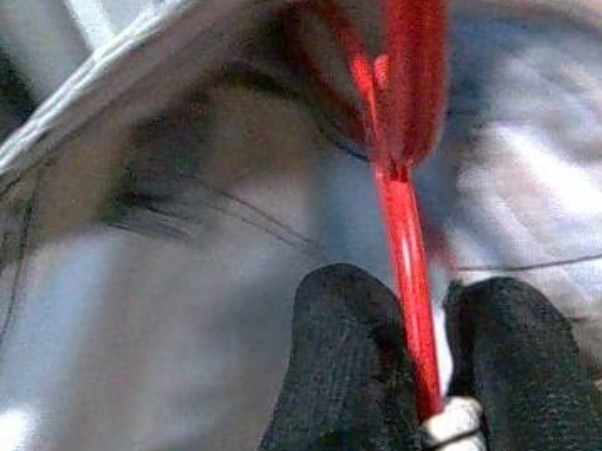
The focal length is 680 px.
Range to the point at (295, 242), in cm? 15.5cm
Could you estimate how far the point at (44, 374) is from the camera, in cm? 14.5cm
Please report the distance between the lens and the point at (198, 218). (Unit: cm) 15.6cm
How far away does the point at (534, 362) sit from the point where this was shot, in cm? 6.9cm
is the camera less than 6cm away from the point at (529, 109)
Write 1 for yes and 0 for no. 0
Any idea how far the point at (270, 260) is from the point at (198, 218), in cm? 1.9cm
